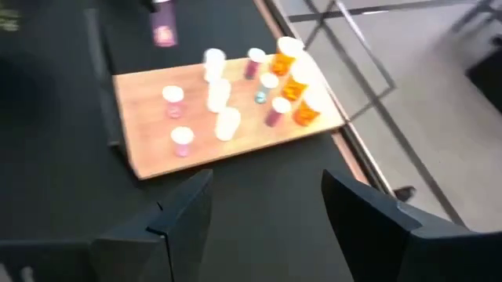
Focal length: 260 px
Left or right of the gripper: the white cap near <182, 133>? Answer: Left.
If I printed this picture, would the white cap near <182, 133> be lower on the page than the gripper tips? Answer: No.
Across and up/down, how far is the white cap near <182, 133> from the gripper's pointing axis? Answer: 10.6 centimeters left; 6.1 centimeters down.
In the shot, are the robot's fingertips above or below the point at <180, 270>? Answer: Above.
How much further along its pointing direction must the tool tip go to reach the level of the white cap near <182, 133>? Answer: 24.9 centimeters.
